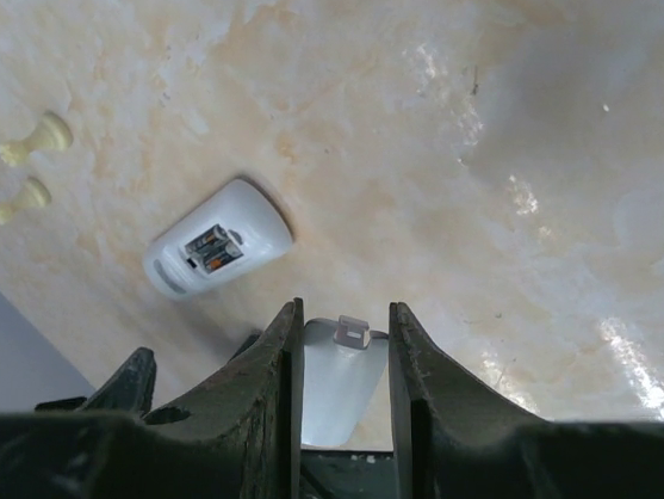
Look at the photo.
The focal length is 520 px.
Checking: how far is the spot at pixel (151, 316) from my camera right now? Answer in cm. About 44.8 centimeters
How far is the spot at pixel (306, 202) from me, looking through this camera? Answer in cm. About 25.5 centimeters
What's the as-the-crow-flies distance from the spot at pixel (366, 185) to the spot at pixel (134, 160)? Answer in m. About 0.164 meters
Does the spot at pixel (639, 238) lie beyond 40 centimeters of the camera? No
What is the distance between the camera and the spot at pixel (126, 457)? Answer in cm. About 3.8 centimeters
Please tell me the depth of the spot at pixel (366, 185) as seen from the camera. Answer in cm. About 22.6 centimeters
